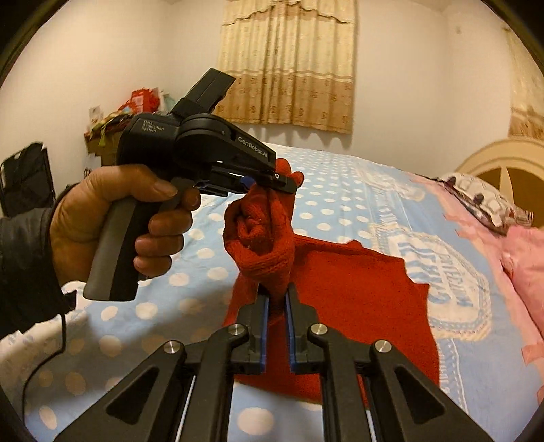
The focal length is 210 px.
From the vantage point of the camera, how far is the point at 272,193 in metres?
0.150

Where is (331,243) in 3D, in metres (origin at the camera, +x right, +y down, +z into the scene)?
(0.093, 0.016, 0.330)

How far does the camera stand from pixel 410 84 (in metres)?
1.299

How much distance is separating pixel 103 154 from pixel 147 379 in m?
2.061

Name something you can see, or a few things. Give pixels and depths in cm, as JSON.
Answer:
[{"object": "red knitted garment", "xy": [357, 299], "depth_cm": 24.4}]

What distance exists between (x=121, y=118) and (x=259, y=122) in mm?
1343

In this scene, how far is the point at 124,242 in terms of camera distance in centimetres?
11.1

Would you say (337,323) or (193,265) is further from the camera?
(193,265)

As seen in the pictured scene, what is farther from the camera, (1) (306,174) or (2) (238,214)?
(1) (306,174)

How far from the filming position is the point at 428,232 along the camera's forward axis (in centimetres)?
43.0

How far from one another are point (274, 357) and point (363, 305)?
132 millimetres

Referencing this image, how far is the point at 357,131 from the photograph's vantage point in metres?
1.751

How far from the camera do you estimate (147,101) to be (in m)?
1.633

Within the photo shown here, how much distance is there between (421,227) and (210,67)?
251.3 centimetres

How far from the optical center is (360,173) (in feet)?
2.666

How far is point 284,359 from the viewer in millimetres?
170

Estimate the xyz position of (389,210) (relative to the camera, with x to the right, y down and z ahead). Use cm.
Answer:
(32.0, -6.6, 51.4)

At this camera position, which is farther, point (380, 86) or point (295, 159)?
point (380, 86)
